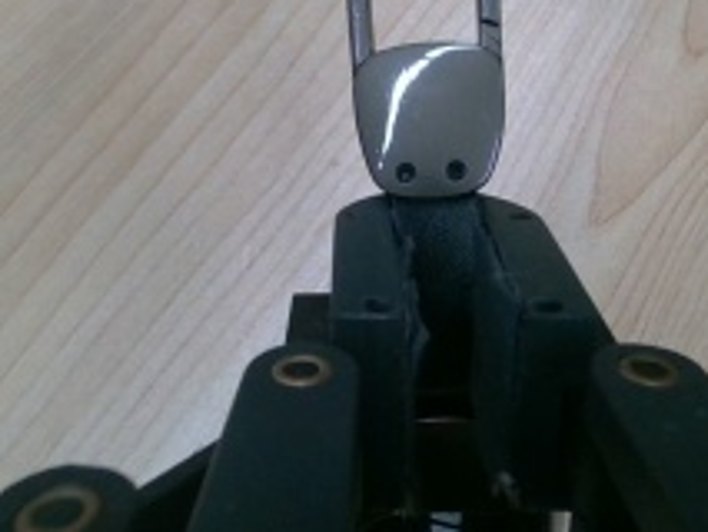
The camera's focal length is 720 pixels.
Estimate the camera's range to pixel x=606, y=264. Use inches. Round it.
7
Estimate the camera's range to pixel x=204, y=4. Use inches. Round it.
8
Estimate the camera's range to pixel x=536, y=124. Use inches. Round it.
7
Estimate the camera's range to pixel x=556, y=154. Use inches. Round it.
7
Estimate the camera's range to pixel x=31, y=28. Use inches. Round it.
8
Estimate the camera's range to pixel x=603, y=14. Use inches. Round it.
8
